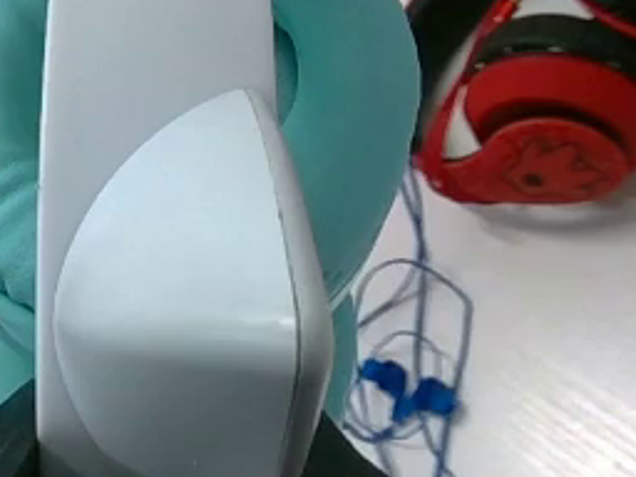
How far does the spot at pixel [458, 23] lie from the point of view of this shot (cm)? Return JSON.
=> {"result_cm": 56.4}
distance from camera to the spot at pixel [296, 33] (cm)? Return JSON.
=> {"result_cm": 14.5}
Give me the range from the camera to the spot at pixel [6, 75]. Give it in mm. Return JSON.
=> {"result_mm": 153}
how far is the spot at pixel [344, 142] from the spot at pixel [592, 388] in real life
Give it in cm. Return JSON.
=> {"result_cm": 31.7}
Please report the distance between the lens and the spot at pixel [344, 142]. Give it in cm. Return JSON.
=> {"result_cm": 14.4}
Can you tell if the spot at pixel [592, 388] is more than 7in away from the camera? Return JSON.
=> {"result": true}
